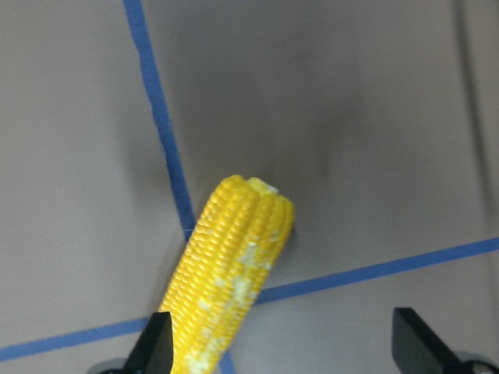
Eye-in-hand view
The along-axis distance from the fingertips to the corn at (243, 227) works out to 0.044 m.
Relative to the end effector, the corn at (243, 227) falls on the left.
In the camera picture, the jaws need to travel toward the corn at (243, 227) by going up.
